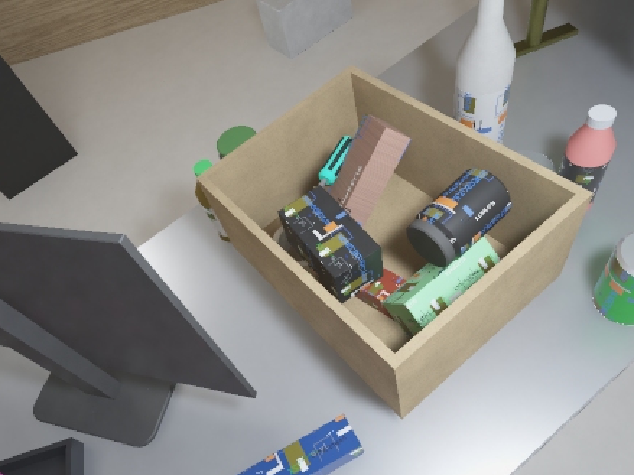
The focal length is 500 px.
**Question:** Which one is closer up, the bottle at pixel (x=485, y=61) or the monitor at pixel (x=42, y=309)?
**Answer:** The monitor.

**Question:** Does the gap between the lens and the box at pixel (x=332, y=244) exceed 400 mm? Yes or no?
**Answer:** Yes.

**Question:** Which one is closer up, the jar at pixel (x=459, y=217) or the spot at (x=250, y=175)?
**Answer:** The jar at pixel (x=459, y=217).

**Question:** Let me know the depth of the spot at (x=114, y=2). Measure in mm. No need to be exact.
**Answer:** About 2541 mm.

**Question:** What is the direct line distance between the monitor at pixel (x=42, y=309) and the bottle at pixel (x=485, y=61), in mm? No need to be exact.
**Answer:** About 627 mm.

